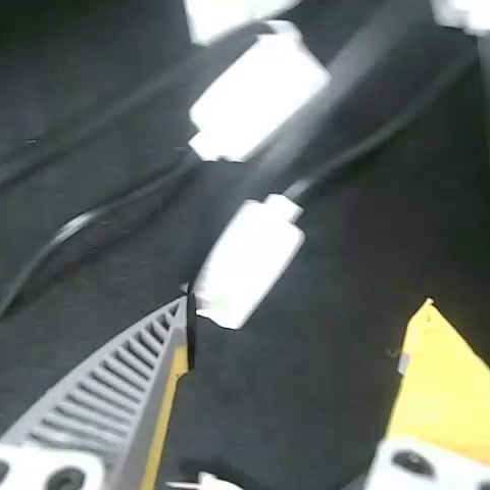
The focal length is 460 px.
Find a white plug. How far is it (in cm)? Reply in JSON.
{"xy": [248, 260], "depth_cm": 18.2}
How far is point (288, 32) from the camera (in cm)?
18.7
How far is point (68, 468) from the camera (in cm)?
7.2
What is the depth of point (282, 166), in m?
0.201
